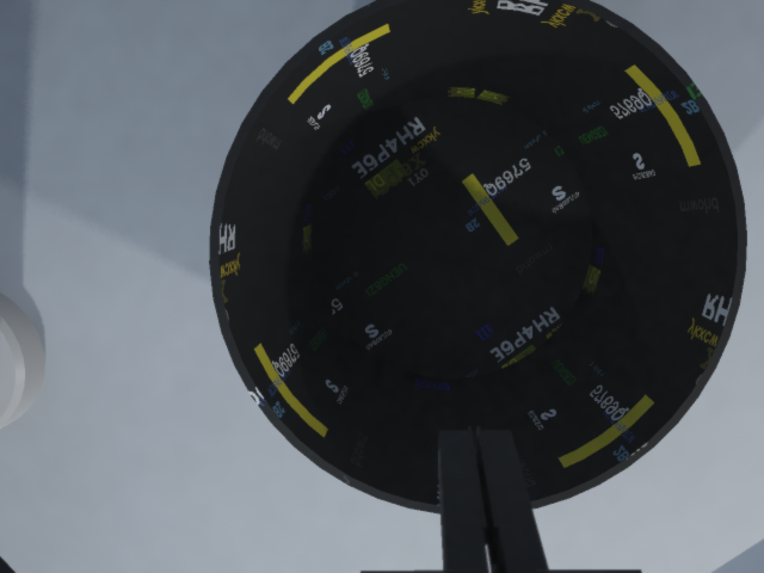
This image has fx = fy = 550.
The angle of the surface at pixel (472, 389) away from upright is 7 degrees.
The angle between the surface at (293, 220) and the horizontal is 83 degrees.
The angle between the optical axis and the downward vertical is 9 degrees.
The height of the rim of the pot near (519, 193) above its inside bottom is 11.4 cm.
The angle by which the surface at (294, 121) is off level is 84 degrees.
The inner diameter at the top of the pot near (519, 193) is 18.5 cm.
